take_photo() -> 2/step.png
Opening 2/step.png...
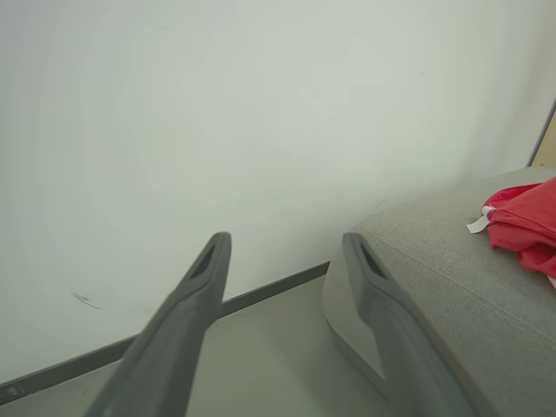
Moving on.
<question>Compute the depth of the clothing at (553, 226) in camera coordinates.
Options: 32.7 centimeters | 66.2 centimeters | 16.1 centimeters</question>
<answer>32.7 centimeters</answer>
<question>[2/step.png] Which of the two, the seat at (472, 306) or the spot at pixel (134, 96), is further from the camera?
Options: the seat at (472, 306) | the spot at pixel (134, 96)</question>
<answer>the spot at pixel (134, 96)</answer>
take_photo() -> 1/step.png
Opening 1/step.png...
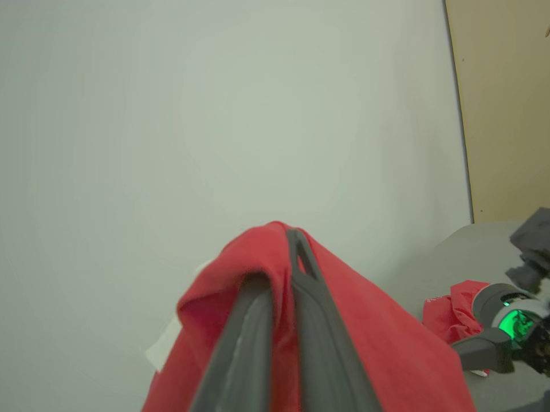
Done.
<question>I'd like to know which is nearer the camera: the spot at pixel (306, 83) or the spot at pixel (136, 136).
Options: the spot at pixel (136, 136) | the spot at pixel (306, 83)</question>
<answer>the spot at pixel (136, 136)</answer>
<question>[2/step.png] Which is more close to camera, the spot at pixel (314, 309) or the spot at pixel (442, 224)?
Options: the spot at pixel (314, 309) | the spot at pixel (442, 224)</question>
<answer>the spot at pixel (442, 224)</answer>
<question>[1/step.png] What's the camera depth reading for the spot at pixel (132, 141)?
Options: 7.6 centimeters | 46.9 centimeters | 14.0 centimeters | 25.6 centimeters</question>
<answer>46.9 centimeters</answer>
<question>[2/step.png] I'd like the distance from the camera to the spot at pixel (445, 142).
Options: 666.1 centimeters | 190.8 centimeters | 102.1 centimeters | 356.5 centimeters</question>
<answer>102.1 centimeters</answer>
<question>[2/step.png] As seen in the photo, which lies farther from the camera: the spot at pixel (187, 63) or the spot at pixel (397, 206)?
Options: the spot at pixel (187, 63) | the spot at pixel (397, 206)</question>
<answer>the spot at pixel (397, 206)</answer>
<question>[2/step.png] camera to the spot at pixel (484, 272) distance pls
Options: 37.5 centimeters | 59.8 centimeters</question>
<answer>37.5 centimeters</answer>
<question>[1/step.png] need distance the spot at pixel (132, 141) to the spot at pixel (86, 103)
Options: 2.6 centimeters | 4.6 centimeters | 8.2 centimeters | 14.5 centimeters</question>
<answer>8.2 centimeters</answer>
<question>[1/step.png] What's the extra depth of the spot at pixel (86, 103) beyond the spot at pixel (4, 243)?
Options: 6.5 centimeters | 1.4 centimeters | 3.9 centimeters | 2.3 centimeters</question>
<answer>6.5 centimeters</answer>
